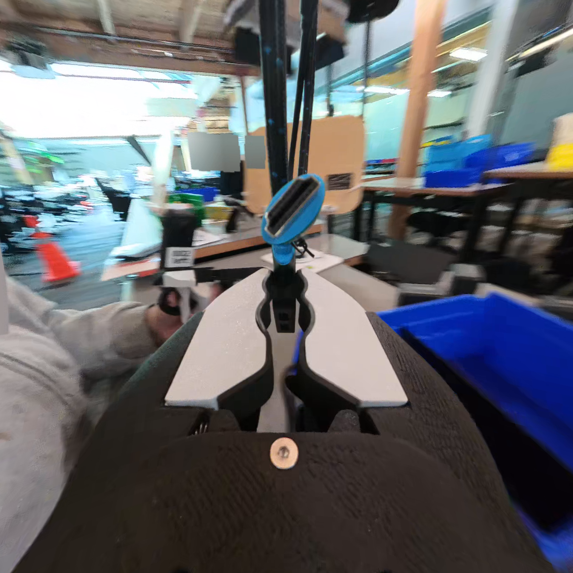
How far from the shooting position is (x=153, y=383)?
0.07 metres

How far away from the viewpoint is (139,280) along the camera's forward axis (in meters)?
0.69

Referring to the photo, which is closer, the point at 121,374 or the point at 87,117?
the point at 121,374

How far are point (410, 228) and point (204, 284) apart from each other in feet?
11.15

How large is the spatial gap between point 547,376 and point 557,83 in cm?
406.9

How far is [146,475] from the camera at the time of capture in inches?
1.83

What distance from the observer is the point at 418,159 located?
264.7 centimetres

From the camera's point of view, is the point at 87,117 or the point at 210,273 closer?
the point at 210,273

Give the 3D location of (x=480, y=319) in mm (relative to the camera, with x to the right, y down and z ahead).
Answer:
(277, 48, 344)

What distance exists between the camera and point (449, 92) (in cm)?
336.8

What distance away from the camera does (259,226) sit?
1015 millimetres

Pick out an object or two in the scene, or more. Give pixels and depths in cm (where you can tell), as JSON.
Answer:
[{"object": "blue bin", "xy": [496, 341], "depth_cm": 33.3}, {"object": "blue-collared flat connector", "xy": [293, 206], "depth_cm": 8.9}, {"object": "looped black cable", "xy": [272, 93]}]

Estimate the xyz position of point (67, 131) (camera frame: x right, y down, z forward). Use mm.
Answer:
(-4332, -3058, 4751)

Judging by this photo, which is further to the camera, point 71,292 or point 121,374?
point 71,292

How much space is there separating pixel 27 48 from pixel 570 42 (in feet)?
21.08

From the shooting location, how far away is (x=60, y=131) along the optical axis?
15.457 feet

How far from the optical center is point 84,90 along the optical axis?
4.63m

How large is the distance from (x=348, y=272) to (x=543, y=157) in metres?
2.32
